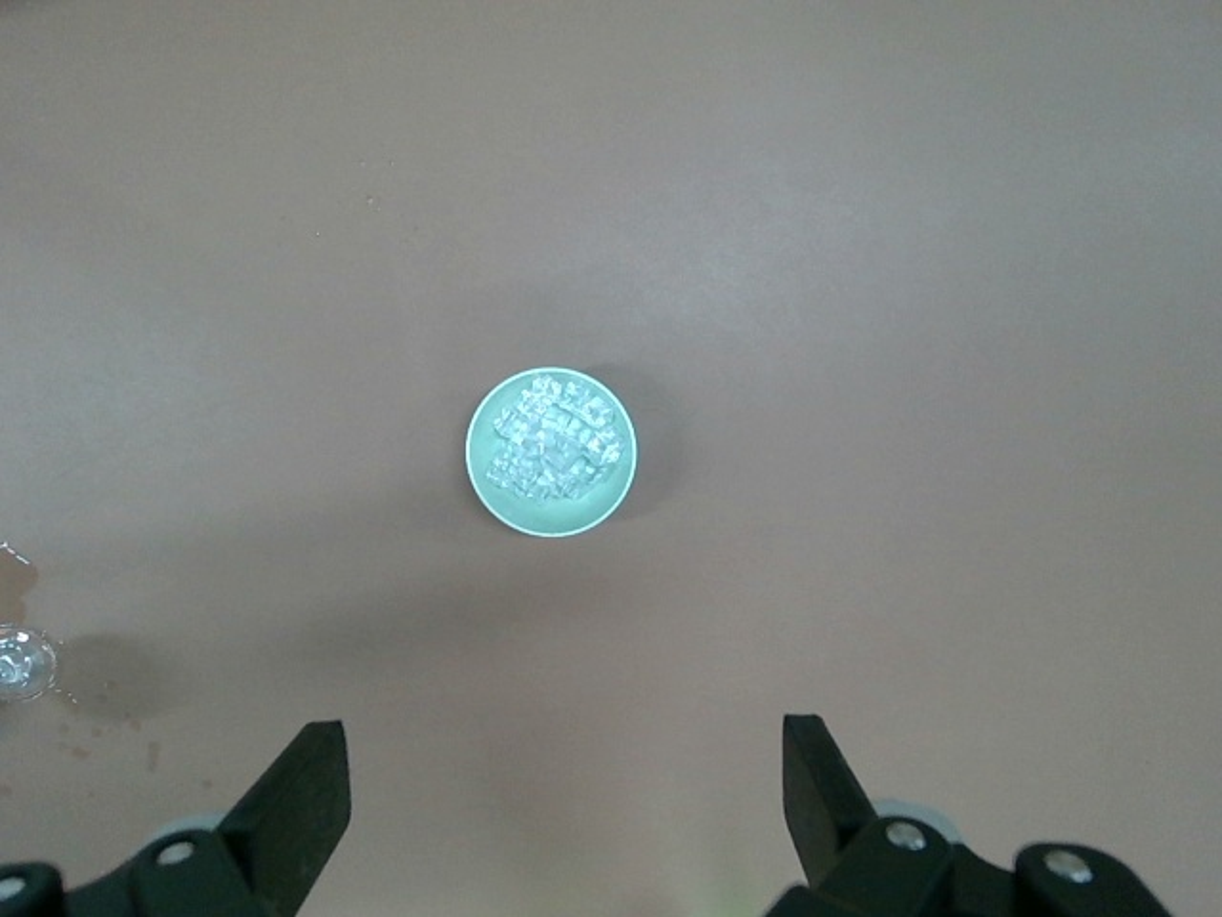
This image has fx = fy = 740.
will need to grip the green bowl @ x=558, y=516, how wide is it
Somewhere near 13.7 cm.
